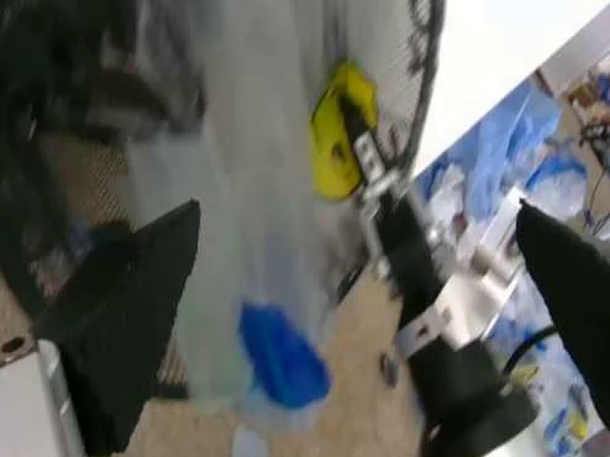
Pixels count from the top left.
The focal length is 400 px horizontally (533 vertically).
- I want to know how far the spot at pixel (490, 451) is from the spot at pixel (471, 273). Measure in cm.
- Approximately 7.2 centimeters.
- From the camera's point of view, which is nearer: the spot at pixel (561, 262) or the spot at pixel (183, 434)?
- The spot at pixel (561, 262).
- Judge whether the spot at pixel (490, 451) lies more than 12 centimeters away from the camera.
- Yes.
- Now find how far the spot at pixel (515, 61) is from the spot at pixel (561, 262). Measure in cm.
- Approximately 63.3 centimeters.
- depth of the spot at pixel (515, 61)
Measure in cm.
- Approximately 63.0 centimeters.
- Estimate depth: the spot at pixel (413, 434). Measure in cm.
- Approximately 74.1 centimeters.
